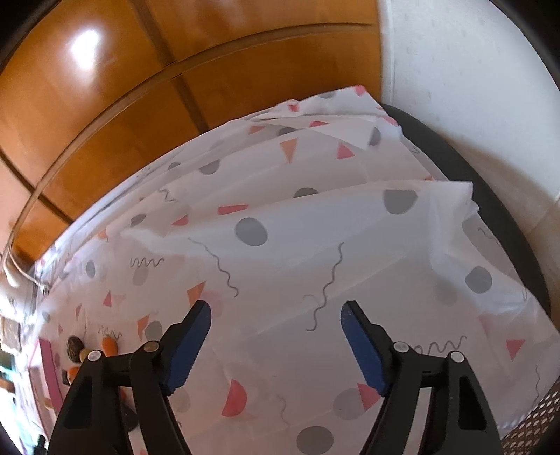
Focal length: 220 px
I want the one farther from the camera, the spot at [388, 283] or the spot at [396, 373]. Answer: spot at [388, 283]
For the spot at [331, 151] and the spot at [417, 267], which is farther from the camera? Answer: spot at [331, 151]
How far is it from the spot at [331, 151] over to the spot at [262, 372]? Report lengths in inches. Round it. Digits only. Answer: 10
